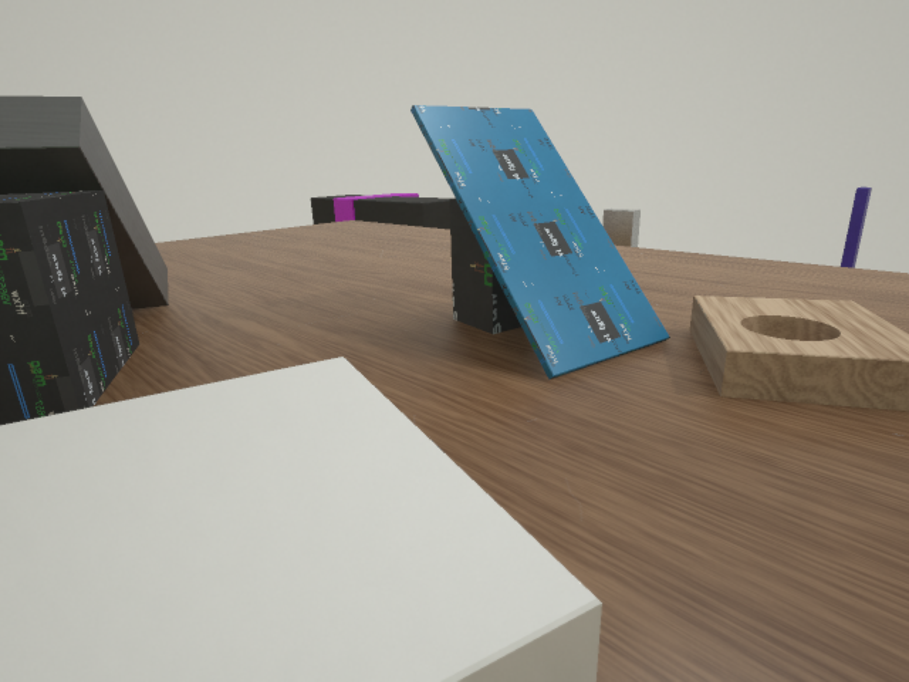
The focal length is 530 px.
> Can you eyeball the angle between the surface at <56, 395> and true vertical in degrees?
0
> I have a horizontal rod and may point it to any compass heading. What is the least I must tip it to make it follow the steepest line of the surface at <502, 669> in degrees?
90
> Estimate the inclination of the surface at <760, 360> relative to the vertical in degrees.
2
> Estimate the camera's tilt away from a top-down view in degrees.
71
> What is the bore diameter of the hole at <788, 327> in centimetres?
4.1
